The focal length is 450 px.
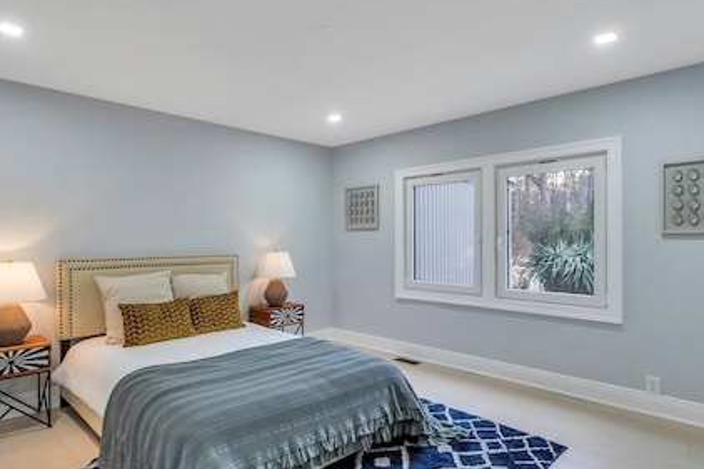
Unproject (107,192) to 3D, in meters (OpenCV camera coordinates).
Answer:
(-2.09, -0.36, 3.63)

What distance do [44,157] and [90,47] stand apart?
1160mm

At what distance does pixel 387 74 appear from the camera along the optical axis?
129 inches

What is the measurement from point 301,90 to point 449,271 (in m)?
2.34

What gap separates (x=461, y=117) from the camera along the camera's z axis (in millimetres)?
4510

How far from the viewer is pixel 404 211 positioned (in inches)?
197

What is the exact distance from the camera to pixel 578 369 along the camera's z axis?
12.4 feet

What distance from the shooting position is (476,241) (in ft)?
14.6

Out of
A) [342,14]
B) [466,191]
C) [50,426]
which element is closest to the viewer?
[342,14]

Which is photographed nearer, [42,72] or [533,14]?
[533,14]

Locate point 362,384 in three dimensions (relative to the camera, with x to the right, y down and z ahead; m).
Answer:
(0.05, 0.87, 2.62)

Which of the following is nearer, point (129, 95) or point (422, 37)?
point (422, 37)

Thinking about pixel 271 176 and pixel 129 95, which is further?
pixel 271 176

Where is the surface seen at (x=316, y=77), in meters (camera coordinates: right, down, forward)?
(-0.28, -1.14, 3.28)

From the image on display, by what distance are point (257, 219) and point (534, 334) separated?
2894mm

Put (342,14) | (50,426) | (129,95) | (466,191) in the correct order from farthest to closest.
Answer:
(466,191)
(129,95)
(50,426)
(342,14)

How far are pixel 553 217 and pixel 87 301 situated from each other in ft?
12.9

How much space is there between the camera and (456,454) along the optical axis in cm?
275

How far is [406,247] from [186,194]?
2378 millimetres

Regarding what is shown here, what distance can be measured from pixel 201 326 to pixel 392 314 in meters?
2.25

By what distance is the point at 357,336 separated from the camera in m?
5.38

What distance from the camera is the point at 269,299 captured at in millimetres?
4624

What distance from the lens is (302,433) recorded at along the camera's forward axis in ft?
7.22
